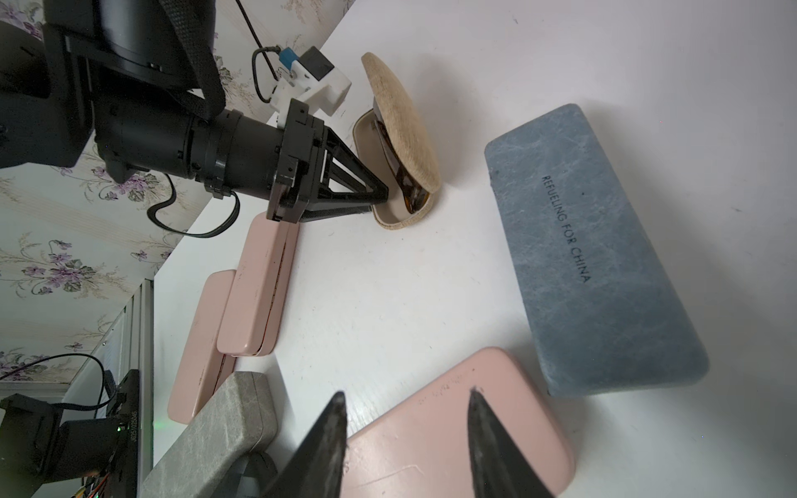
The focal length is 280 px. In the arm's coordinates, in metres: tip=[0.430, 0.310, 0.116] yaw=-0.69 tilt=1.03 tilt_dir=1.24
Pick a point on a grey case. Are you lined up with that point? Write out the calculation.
Grey case: pixel (615, 338)
Spot straight below the gripper: (485, 404)
Error right in the image ≈ 0.074 m
Error up in the image ≈ 0.027 m
Image right, in the arm's axes = (cos(yaw), sin(yaw)) = (cos(-0.69), sin(-0.69)) = (0.771, -0.637)
Image up, in the arm's axes = (-sin(yaw), cos(yaw)) = (0.637, 0.771)
Move = error right × image right + error up × image up = 0.074 × (0.771, -0.637) + 0.027 × (0.637, 0.771) = (0.074, -0.026) m
Target = tip + move = (0.430, 0.310) + (0.074, -0.026) = (0.504, 0.284) m
Distance to move = √(0.074² + (-0.026)²) = 0.078 m
Lined up (within 0.02 m)? 0.078 ≥ 0.02, so no
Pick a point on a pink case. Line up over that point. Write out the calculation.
Pink case: pixel (408, 457)
Spot straight below the gripper: (485, 404)
Error right in the image ≈ -0.042 m
Error up in the image ≈ -0.027 m
Image right, in the arm's axes = (cos(yaw), sin(yaw)) = (cos(-0.69), sin(-0.69)) = (0.771, -0.637)
Image up, in the arm's axes = (-sin(yaw), cos(yaw)) = (0.637, 0.771)
Move = error right × image right + error up × image up = -0.042 × (0.771, -0.637) + (-0.027) × (0.637, 0.771) = (-0.050, 0.006) m
Target = tip + move = (0.430, 0.310) + (-0.050, 0.006) = (0.380, 0.316) m
Distance to move = √((-0.050)² + 0.006²) = 0.050 m
Lined up already (within 0.02 m)? 0.050 ≥ 0.02, so no
